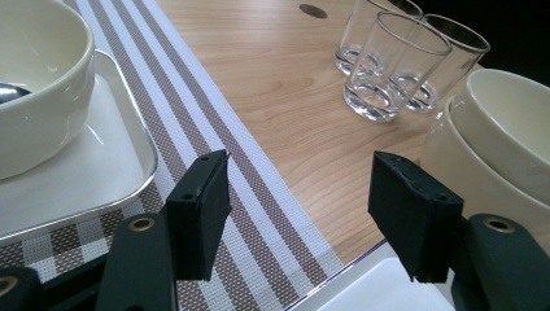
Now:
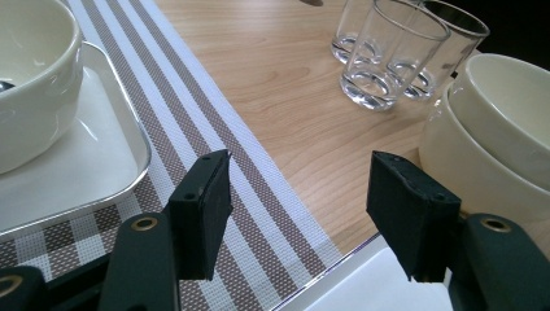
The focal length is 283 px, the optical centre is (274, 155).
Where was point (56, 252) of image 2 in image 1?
[62, 254]
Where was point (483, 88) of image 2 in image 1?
[484, 102]
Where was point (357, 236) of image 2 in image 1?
[359, 246]
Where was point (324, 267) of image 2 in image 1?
[326, 276]
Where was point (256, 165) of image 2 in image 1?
[259, 173]
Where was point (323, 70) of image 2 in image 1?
[326, 81]
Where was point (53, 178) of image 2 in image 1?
[61, 181]
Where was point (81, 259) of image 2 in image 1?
[86, 263]
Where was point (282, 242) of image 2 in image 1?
[284, 251]
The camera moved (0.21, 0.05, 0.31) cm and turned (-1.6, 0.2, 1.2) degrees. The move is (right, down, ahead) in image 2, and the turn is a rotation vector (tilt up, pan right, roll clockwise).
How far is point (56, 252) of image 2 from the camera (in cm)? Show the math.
In image 1: (62, 254)
Lens distortion: small
Corrected for the turn = (62, 254) rotated by (1.6, -0.2, -1.2) degrees = (65, 250)
Shift in x = 65 - 56 = 9 px, too small to triangulate
Depth ≈ 13.7 cm
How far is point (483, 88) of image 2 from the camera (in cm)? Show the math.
In image 1: (484, 102)
Lens distortion: small
Corrected for the turn = (484, 102) rotated by (1.6, -0.2, -1.2) degrees = (482, 90)
Shift in y = 90 - 88 = 2 px, too small to triangulate
Depth ≈ 22.9 cm
